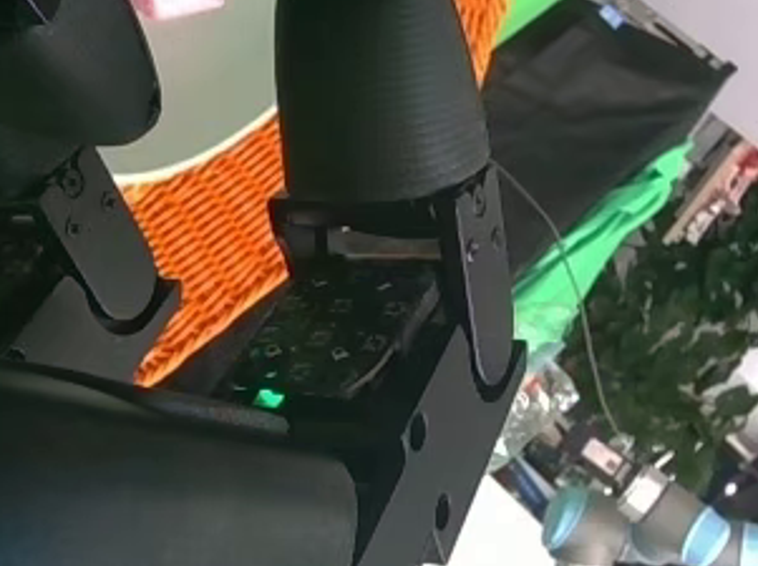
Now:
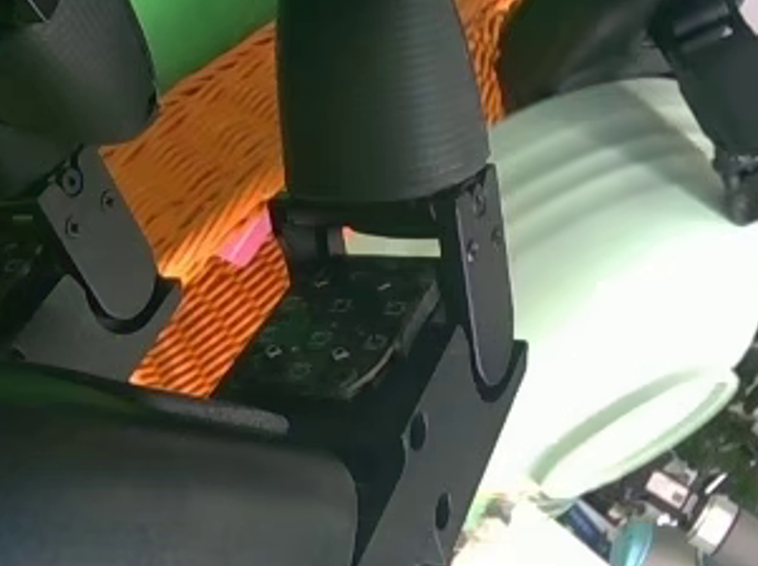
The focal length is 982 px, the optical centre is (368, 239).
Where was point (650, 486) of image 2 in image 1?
[586, 452]
